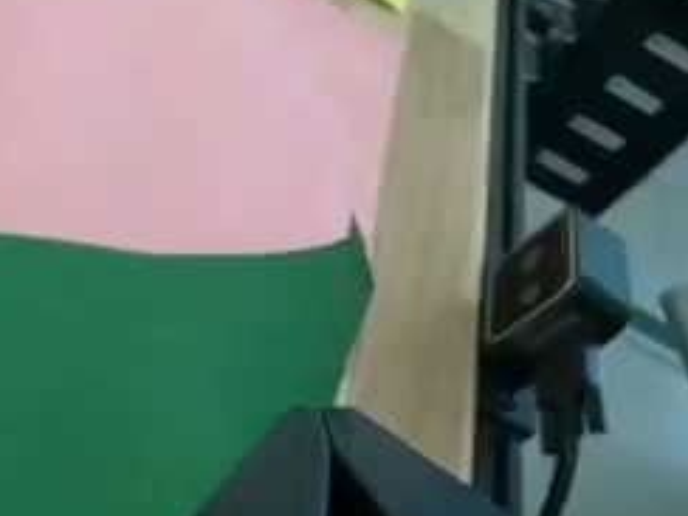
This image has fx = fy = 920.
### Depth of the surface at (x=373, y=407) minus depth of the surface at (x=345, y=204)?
Depth difference is -6.2 cm.

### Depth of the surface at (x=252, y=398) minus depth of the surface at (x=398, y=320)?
Depth difference is -6.5 cm.

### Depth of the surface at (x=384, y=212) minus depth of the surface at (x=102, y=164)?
Depth difference is 7.1 cm.

